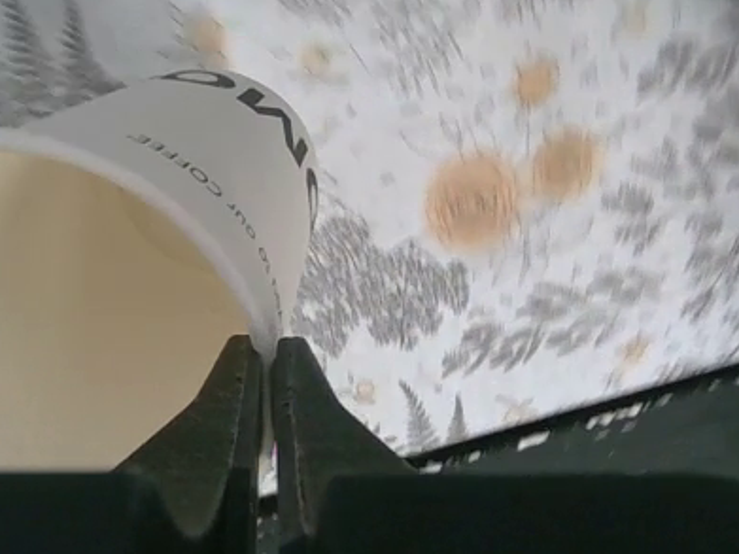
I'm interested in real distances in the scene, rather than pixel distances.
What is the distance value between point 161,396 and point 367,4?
181mm

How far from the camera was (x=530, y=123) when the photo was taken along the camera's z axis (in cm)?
33.7

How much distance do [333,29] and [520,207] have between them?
109 millimetres

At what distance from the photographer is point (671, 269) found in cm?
37.9

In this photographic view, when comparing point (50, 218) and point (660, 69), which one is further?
point (660, 69)

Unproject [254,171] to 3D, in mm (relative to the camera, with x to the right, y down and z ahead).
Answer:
(-24, -22, 166)

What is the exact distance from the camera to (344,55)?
307 millimetres

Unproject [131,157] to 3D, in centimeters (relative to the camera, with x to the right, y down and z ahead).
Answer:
(-3.9, -2.0, 12.9)

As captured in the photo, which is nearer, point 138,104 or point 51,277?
point 138,104

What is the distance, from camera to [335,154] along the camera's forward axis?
1.043ft

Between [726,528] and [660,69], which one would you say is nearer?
[726,528]

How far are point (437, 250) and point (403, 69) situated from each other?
0.077m

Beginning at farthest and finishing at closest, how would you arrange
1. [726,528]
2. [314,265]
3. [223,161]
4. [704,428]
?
[704,428], [314,265], [223,161], [726,528]

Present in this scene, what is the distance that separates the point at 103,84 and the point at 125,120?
0.152m

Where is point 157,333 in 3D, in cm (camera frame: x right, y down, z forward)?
(-5.2, 1.4, 19.7)

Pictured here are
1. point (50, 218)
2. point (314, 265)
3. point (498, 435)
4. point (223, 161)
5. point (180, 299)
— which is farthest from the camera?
point (498, 435)

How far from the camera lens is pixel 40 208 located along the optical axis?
0.179 meters

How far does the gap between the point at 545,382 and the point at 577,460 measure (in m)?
0.046

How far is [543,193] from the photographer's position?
0.349 metres

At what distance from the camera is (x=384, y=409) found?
14.22 inches

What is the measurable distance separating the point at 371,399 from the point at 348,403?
0.010m

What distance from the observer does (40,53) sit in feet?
0.904

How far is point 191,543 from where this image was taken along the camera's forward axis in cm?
4.3
